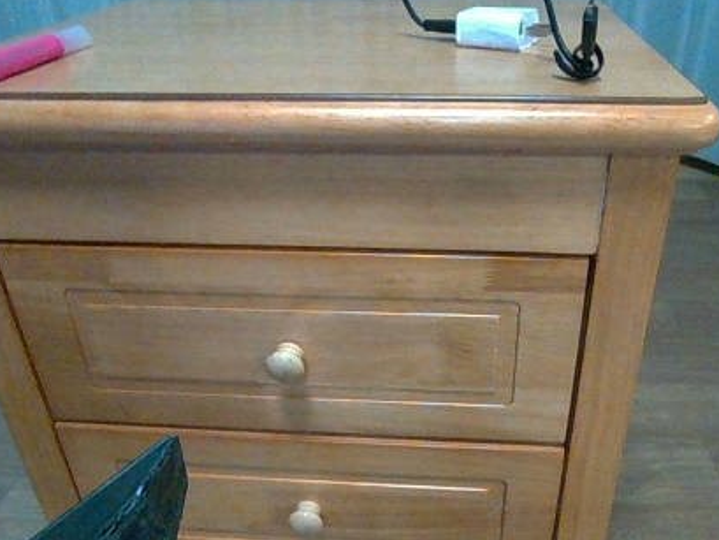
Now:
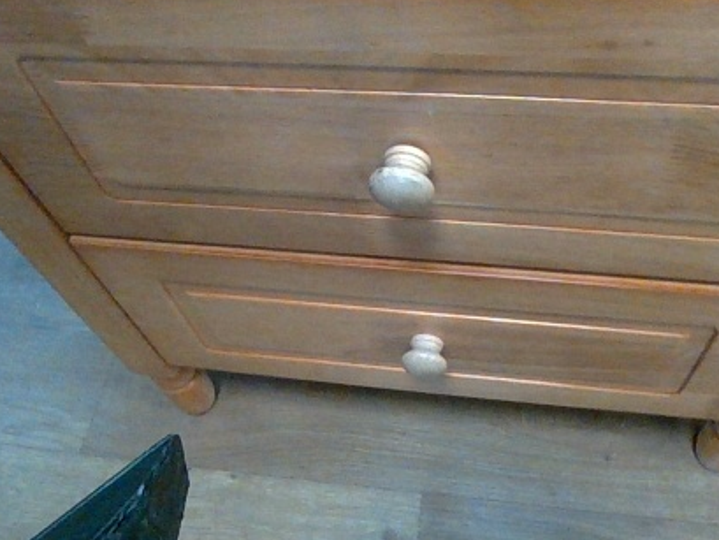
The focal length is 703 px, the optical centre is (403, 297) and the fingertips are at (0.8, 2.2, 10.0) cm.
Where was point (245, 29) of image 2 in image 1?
[200, 273]
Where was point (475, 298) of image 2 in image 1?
[339, 463]
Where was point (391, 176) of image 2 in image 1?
[278, 356]
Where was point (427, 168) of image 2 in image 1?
[301, 356]
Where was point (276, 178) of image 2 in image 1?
[209, 369]
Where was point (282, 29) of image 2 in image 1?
[220, 273]
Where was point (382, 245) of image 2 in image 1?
[276, 420]
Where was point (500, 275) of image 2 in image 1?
[353, 441]
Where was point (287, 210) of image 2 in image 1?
[213, 394]
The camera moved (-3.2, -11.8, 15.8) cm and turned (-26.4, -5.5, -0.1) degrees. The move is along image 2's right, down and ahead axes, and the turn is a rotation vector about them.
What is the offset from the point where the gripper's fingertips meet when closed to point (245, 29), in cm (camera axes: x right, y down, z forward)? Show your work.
In image 1: (200, 273)
Lens distortion: small
With the camera's turn undone = (200, 273) rotated by (26.4, 5.5, 0.1) degrees = (251, -78)
Disparity in y = -78 - 29 = -107 px
Pixels from centre = -78 - 297 = -375 px
Depth = (focal length × move down - pixels from centre × move ahead) / disparity = (703 × (-11.8) - (-375) × 15.8) / (-107) = (-8295.4 - (-5925)) / (-107) = -2370.4 / (-107) = 22.2 cm
Right of the camera = (x - centre x) × depth / focal length = (245 - 403) × 22.2 / 703 = -5.0 cm
Down from the camera = (y - centre y) × depth / focal length = (29 - 297) × 22.2 / 703 = -8.5 cm
From the fingertips = (right, down, depth) - fingertips = (-5.0, -8.5, 22.2) - (0.8, 2.2, 10.0) = (-5.8, -10.7, 12.2) cm
Is that point where the fingertips would close? no
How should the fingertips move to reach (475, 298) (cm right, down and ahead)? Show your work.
In image 1: (339, 463)
Lens distortion: small
With the camera's turn undone = (339, 463) rotated by (26.4, 5.5, 0.1) degrees = (408, 133)
Disparity in y = 133 - 298 = -165 px
Pixels from centre = 133 - 297 = -164 px
Depth = (focal length × move down - pixels from centre × move ahead) / disparity = (703 × (-11.8) - (-164) × 15.8) / (-165) = (-8295.4 - (-2591.2)) / (-165) = -5704.2 / (-165) = 34.6 cm
Right of the camera = (x - centre x) × depth / focal length = (475 - 403) × 34.6 / 703 = 3.5 cm
Down from the camera = (y - centre y) × depth / focal length = (298 - 297) × 34.6 / 703 = 0.0 cm
From the fingertips = (right, down, depth) - fingertips = (3.5, 0.0, 34.6) - (0.8, 2.2, 10.0) = (2.7, -2.2, 24.6) cm
Is that point where the fingertips would close? no
